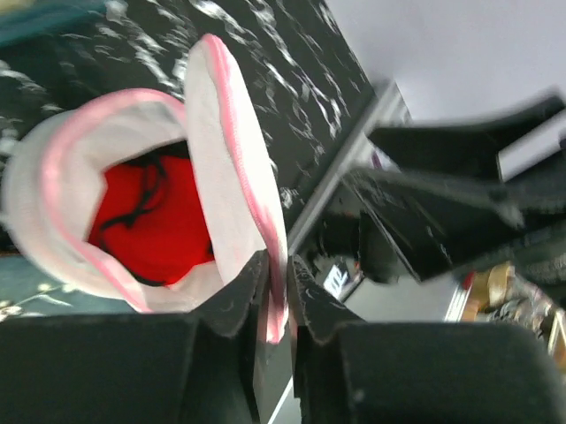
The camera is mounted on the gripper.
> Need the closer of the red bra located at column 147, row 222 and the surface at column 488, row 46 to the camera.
red bra located at column 147, row 222
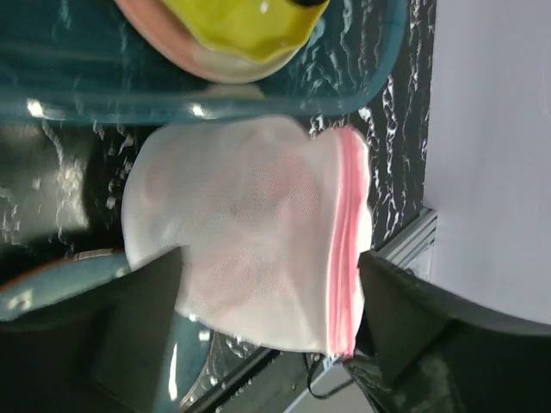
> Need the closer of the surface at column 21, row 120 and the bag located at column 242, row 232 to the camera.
surface at column 21, row 120
